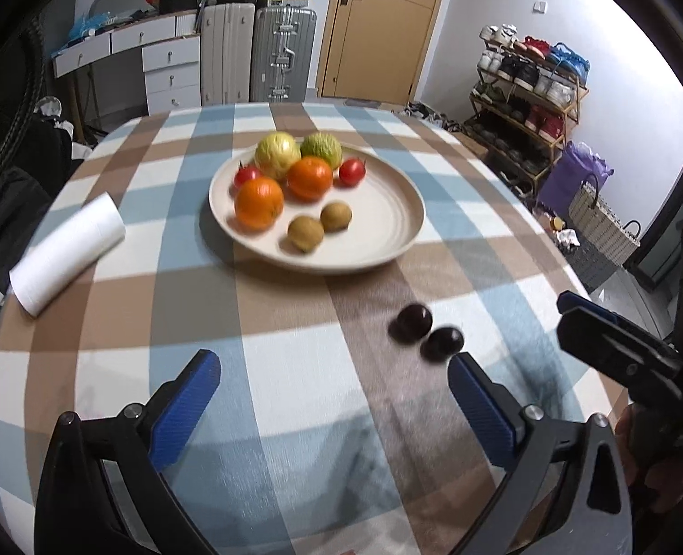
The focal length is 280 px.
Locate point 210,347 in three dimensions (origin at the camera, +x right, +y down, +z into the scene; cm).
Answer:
(-8.3, 4.5, 15.8)

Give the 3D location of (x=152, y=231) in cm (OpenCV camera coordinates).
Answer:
(-17.1, -4.1, 20.5)

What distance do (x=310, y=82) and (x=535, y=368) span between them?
2.335m

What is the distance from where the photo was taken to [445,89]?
182.9 centimetres

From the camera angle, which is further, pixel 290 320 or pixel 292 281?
pixel 292 281

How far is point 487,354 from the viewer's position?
0.625 ft

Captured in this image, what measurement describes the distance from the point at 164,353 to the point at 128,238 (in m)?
0.126

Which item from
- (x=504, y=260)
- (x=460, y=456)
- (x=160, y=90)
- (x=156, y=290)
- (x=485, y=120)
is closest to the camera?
(x=460, y=456)

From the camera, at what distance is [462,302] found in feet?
0.719

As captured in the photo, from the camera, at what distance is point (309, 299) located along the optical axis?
195 millimetres

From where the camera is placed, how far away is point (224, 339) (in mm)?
163

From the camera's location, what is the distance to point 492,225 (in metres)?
0.309

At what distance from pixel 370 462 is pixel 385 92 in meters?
2.633

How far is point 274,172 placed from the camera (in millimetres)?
249

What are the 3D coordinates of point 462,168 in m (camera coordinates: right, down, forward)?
(0.202, -0.181, 0.403)

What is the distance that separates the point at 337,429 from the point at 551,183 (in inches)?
59.64

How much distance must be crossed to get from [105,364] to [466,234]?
0.350 m

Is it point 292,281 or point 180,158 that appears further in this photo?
point 180,158

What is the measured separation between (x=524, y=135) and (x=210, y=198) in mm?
1784

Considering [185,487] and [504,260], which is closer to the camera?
[185,487]

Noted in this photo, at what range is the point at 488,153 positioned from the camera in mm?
1377

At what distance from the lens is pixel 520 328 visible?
212 mm

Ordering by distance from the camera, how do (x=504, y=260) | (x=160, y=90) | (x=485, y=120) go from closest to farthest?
(x=504, y=260) < (x=160, y=90) < (x=485, y=120)
